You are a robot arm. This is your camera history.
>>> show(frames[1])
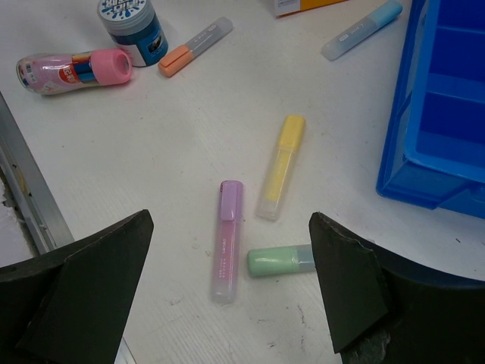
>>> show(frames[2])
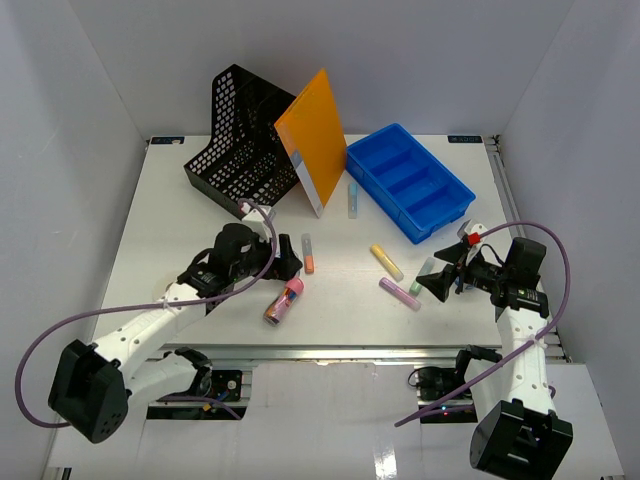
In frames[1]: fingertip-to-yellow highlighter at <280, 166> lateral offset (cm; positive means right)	4.4
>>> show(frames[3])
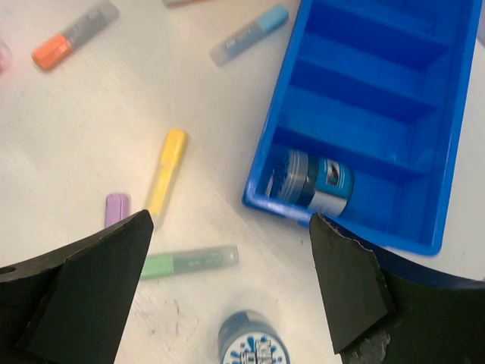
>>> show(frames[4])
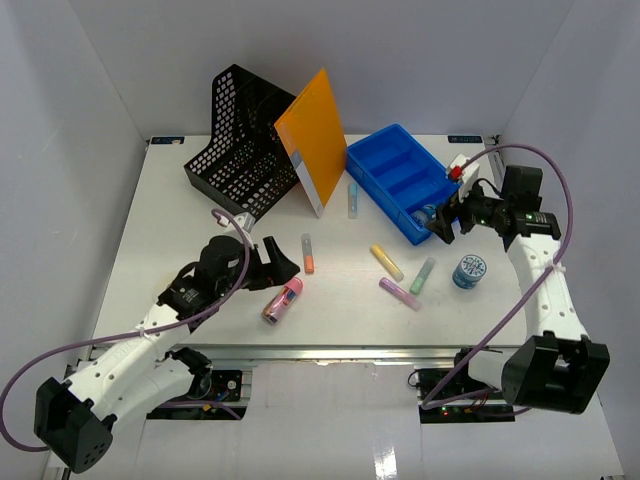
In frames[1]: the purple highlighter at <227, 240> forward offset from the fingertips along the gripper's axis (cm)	5.7
